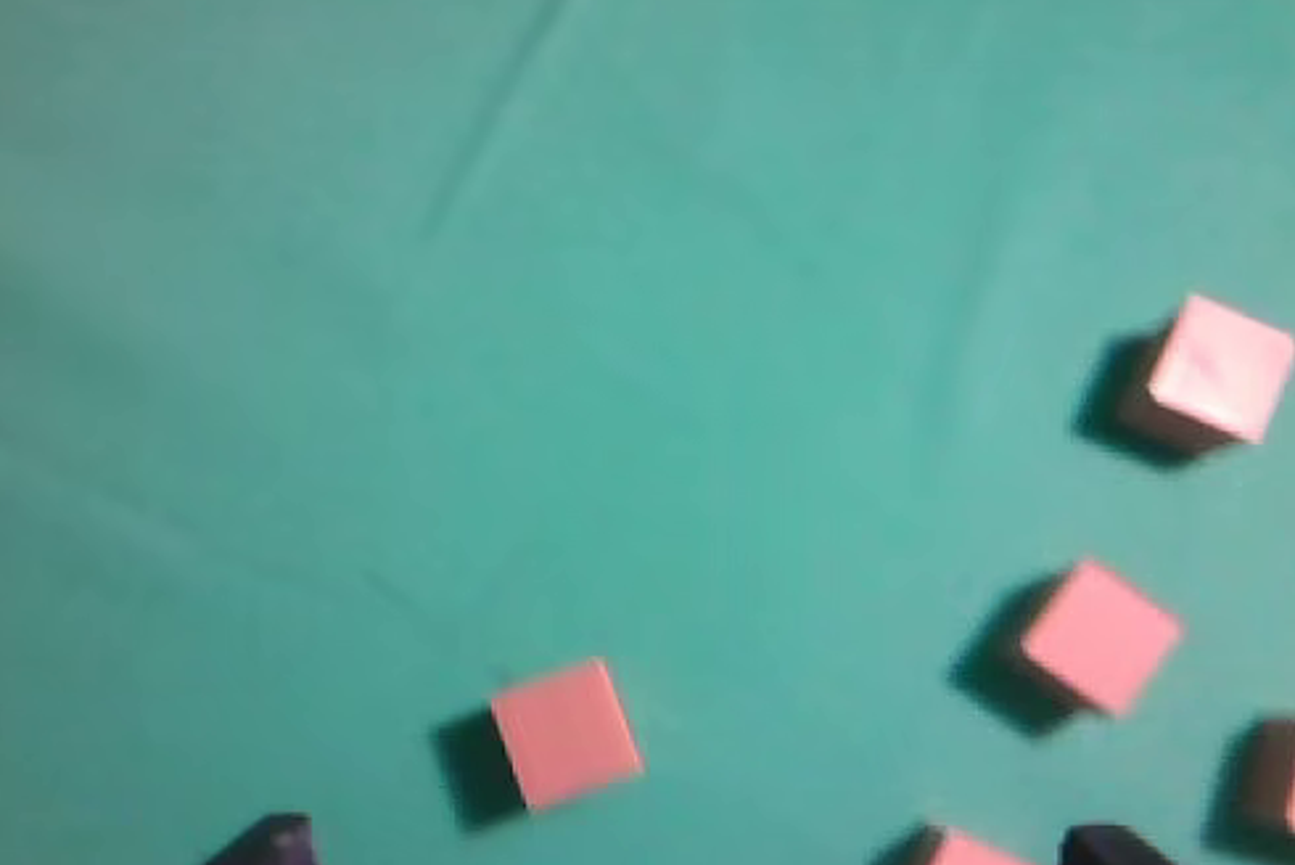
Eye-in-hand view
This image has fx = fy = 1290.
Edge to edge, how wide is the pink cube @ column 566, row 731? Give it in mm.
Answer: 30
